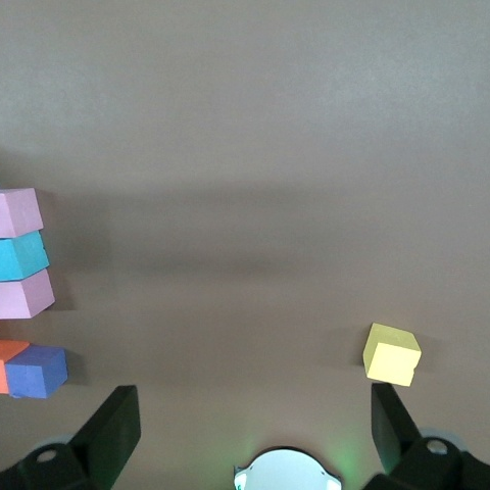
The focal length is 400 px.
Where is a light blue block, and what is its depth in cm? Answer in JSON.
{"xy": [10, 259], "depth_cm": 56.4}
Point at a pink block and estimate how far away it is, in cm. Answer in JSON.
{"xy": [12, 300], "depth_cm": 58.0}
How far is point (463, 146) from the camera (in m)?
0.516
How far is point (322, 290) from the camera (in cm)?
59.3
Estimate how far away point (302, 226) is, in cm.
56.7
